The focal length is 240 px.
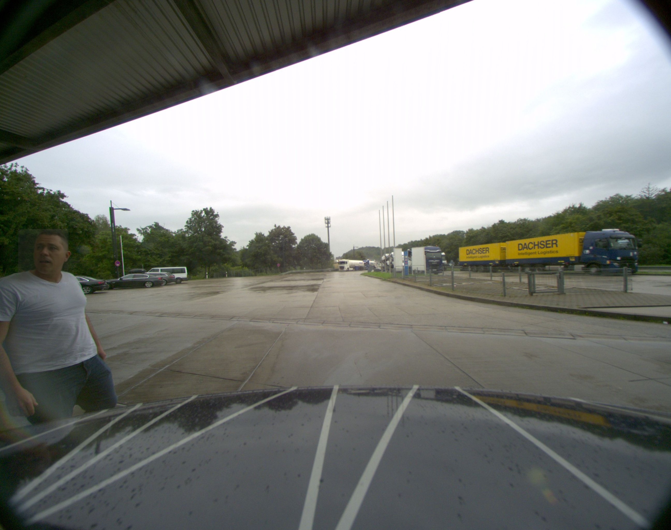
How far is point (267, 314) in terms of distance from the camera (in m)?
8.32

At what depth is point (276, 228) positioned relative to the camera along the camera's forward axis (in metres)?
59.1

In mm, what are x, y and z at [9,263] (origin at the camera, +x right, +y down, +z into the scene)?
(-1831, -21, 1316)

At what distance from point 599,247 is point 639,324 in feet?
71.2

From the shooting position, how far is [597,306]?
285 inches

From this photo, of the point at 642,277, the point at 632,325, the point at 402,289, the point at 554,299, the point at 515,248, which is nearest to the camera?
the point at 632,325

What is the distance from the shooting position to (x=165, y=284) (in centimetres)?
2519

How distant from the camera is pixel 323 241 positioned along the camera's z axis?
218 ft

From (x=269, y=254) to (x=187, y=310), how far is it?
153 ft

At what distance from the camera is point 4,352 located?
1.29 metres

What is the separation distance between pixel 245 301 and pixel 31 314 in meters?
10.3

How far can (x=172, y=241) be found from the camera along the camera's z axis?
4225cm

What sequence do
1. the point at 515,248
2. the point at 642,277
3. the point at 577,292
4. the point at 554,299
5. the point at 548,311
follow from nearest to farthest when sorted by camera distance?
the point at 548,311 < the point at 554,299 < the point at 577,292 < the point at 642,277 < the point at 515,248

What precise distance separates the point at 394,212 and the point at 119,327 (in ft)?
89.3

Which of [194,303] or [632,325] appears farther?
[194,303]

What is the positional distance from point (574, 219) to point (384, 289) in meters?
42.2

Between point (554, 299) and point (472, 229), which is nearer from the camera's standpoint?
point (554, 299)

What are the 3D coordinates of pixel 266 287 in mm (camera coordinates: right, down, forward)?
(-5607, 1626, 18842)

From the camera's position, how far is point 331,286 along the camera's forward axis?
18423mm

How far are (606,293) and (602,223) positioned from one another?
3735 cm

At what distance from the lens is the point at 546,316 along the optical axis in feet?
22.5

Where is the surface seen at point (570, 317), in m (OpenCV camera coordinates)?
(6.36, 1.35, 6.43)

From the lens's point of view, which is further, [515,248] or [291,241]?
[291,241]
